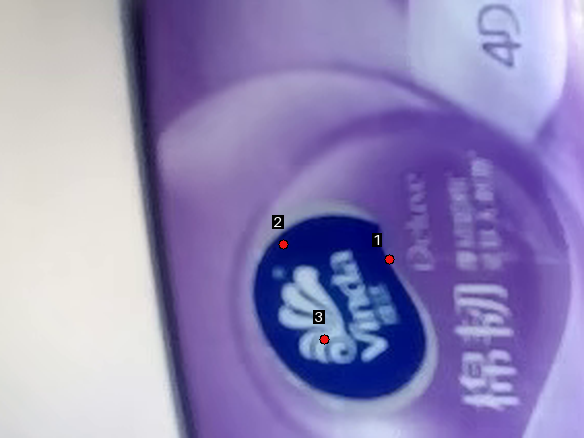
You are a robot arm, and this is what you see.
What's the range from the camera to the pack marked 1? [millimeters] 129 mm.
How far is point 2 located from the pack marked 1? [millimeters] 16 mm.
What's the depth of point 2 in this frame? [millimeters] 131 mm.
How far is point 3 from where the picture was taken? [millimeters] 131 mm.
